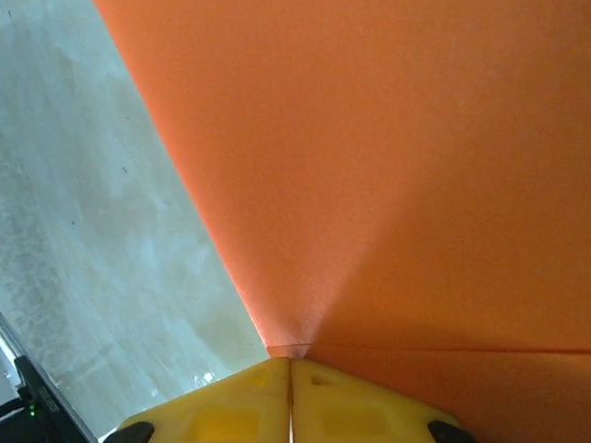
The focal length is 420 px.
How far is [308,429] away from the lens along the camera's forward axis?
6.2cm

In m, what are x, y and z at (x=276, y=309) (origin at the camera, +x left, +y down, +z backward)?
(0.004, 0.019, -0.091)

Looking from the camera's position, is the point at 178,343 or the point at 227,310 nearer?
the point at 227,310

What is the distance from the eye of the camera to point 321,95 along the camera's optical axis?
66mm

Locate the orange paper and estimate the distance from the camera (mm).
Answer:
(428, 155), 57 mm

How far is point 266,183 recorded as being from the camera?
82mm

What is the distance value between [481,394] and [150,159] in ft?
0.308

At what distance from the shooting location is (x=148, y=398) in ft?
0.579

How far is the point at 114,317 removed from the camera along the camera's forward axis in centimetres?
17.4

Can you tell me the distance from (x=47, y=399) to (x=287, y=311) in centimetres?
38.8

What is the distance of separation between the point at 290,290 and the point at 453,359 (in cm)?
3.4

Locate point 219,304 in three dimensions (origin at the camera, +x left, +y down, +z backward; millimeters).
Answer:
(20, 22, -108)

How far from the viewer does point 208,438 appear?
0.067 metres

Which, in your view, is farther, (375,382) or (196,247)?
(196,247)

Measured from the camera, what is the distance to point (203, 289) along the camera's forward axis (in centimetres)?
11.2

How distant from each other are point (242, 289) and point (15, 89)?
154 millimetres

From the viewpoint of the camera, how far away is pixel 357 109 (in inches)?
2.47

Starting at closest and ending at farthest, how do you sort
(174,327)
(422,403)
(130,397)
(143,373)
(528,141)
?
(528,141)
(422,403)
(174,327)
(143,373)
(130,397)
